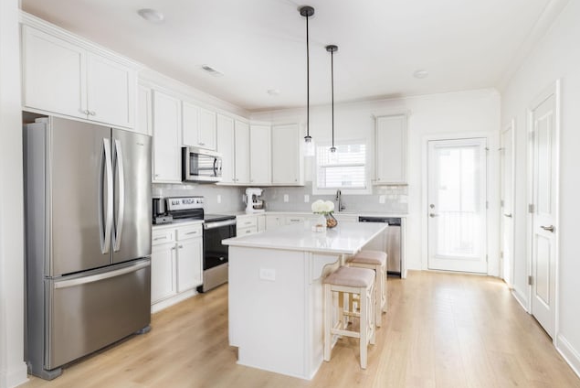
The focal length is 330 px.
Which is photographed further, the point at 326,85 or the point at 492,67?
the point at 326,85

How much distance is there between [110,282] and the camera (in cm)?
256

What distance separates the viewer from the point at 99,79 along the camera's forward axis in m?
2.78

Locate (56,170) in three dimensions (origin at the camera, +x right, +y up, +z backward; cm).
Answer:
(-156, 16, -222)

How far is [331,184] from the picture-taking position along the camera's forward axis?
18.5 ft

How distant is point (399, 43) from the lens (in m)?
3.21

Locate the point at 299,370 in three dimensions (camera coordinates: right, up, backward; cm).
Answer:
(6, -117, -221)

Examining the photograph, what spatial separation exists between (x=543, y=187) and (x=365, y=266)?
171 centimetres

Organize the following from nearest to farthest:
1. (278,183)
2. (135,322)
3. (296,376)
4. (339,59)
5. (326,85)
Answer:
(296,376), (135,322), (339,59), (326,85), (278,183)

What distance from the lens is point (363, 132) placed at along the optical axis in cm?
538

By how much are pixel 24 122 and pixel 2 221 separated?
906 mm

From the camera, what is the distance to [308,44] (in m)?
3.05

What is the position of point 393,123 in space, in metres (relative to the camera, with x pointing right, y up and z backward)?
(1.54, 1.06, -4.97)

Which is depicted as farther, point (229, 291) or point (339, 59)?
point (339, 59)

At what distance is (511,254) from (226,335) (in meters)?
3.57

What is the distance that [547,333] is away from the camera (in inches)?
111

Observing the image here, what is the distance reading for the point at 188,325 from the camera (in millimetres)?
3099

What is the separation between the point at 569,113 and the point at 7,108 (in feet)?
12.6

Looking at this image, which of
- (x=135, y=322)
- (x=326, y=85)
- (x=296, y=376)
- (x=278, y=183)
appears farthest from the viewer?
(x=278, y=183)

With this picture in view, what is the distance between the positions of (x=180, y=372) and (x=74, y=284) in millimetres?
958

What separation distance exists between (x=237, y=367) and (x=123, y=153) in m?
1.85

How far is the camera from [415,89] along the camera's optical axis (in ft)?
15.5
